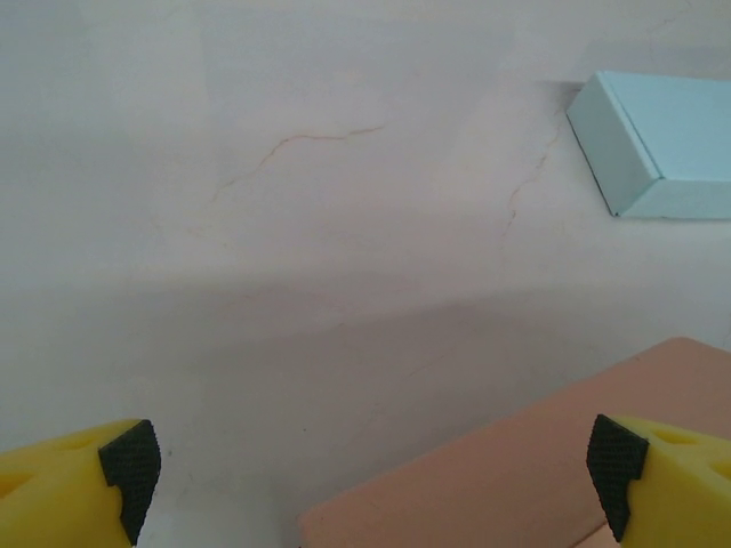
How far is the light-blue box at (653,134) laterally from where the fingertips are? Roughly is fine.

Right 192 millimeters

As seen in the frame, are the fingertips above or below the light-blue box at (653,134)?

Below

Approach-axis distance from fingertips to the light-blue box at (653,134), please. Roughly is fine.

245 millimeters

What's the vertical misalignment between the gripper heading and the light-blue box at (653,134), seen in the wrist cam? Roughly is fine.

Up 27 millimeters

